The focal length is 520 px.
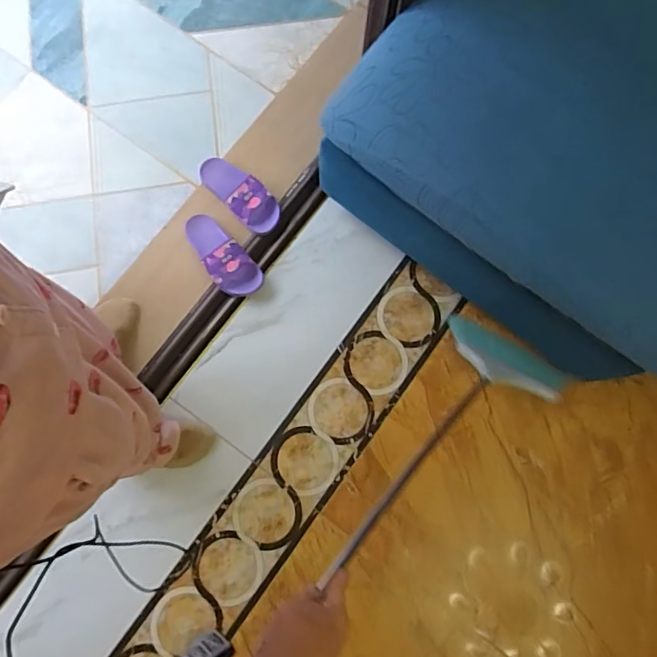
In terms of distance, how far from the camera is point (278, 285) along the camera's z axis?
121.0 cm

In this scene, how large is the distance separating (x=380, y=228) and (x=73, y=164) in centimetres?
83.5

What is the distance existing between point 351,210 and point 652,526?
38.27 inches

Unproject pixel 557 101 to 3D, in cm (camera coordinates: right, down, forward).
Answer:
(41.2, -40.9, 92.8)

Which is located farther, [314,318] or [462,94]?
[314,318]

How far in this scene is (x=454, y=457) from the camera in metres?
1.161

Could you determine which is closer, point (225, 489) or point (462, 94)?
point (462, 94)

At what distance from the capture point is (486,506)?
112.8cm

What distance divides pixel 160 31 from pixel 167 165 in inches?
16.21

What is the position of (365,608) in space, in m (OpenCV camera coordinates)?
(0.079, 0.589, 1.085)

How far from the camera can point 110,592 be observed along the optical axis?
107.0cm

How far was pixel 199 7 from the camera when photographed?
143.6 centimetres

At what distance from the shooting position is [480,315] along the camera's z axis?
1.212m

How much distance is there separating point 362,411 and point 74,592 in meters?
0.702

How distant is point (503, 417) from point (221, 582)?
2.338 feet

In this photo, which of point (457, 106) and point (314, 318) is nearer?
point (457, 106)

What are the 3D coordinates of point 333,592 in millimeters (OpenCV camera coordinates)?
(5, 284, 554)

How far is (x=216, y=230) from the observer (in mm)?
1185

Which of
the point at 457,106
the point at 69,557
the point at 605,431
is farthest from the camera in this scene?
the point at 605,431

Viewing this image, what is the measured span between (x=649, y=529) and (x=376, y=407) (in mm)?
650

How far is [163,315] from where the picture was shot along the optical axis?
3.916ft

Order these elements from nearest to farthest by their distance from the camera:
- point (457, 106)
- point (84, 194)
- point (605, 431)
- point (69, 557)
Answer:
point (457, 106)
point (69, 557)
point (605, 431)
point (84, 194)

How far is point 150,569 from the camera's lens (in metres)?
1.071
